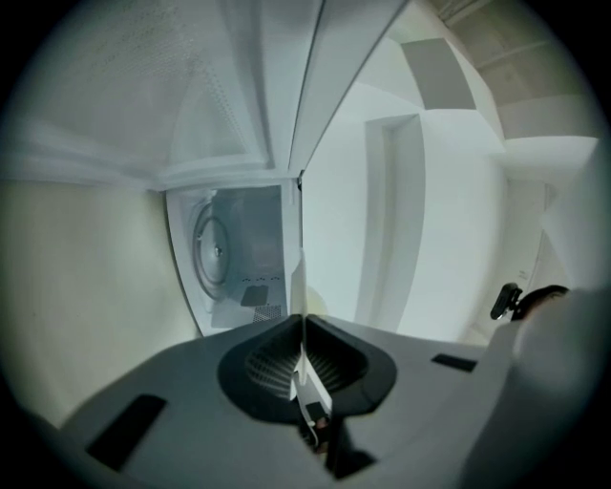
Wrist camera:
Relative to the camera, is pixel (384,339) nearer than pixel (285,200)? (Y/N)
Y.
Relative to the camera, is pixel (238,163) nearer than pixel (384,311)? (Y/N)
Y.
Relative to the camera, is pixel (440,252) nearer than pixel (292,246)? (Y/N)
N.
Depth of pixel (172,228) from the viewer?
Roughly 20.4 cm.
